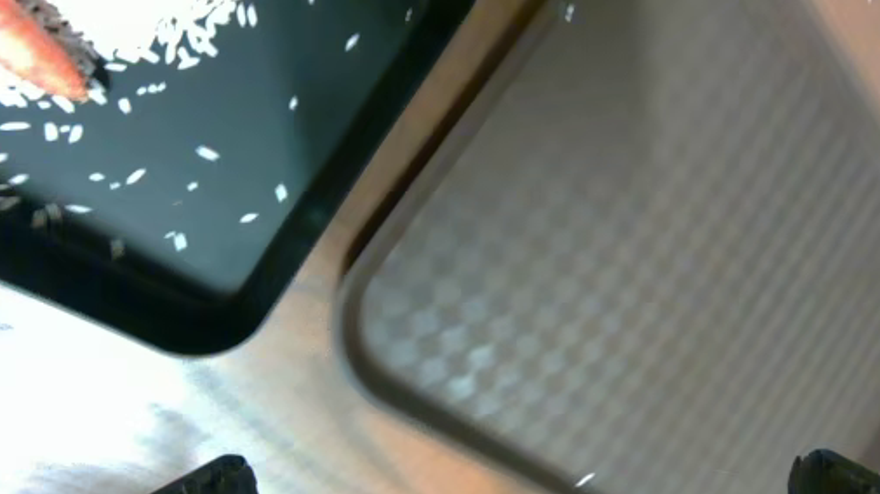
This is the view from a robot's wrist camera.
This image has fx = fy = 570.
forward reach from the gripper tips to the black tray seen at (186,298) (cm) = 13
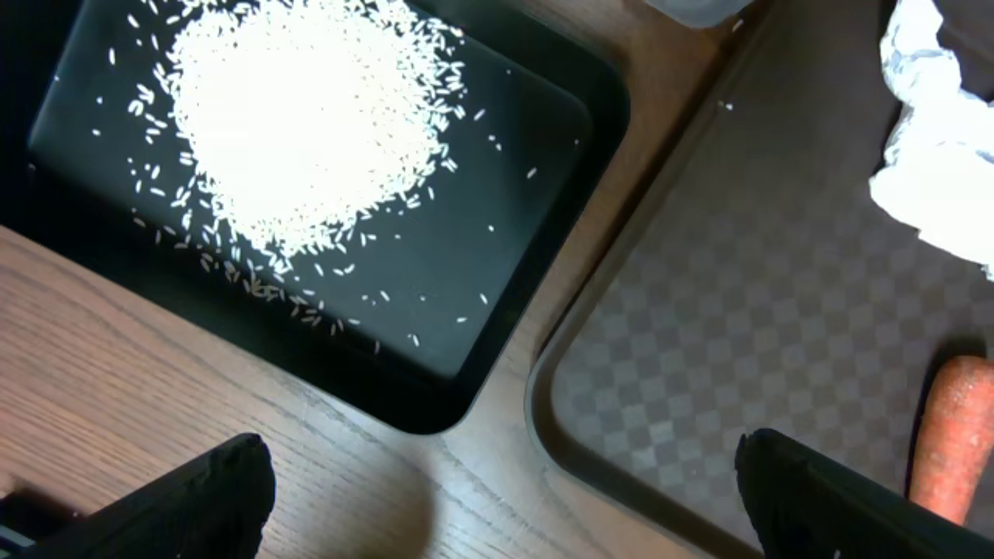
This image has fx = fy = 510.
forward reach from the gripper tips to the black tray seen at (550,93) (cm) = 19
